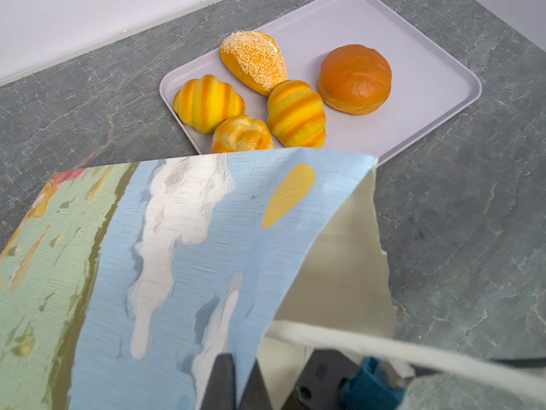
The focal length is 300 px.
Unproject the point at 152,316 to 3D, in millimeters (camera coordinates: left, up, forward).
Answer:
(59, -50, 137)

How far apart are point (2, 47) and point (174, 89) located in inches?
10.54

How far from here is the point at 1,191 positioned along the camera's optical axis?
325 mm

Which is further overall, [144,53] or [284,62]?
[144,53]

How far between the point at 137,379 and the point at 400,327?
27.4 centimetres

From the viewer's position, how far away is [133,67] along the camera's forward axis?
424 mm

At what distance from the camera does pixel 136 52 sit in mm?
436

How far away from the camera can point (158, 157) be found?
14.49 inches

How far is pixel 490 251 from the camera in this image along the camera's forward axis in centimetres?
36.7

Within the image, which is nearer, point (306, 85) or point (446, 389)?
point (446, 389)

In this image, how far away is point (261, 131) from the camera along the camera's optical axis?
345 mm

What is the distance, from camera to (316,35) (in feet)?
1.568

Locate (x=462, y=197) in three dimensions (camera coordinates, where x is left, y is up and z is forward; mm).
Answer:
(-219, 9, 392)

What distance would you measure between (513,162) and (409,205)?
153 mm

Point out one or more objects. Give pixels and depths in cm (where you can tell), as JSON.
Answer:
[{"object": "lilac tray", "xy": [432, 92], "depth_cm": 45.1}, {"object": "paper bag", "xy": [167, 271]}]

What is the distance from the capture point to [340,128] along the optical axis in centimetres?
41.2

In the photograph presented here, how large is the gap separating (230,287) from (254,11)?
0.503 m

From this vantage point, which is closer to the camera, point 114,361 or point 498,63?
point 114,361
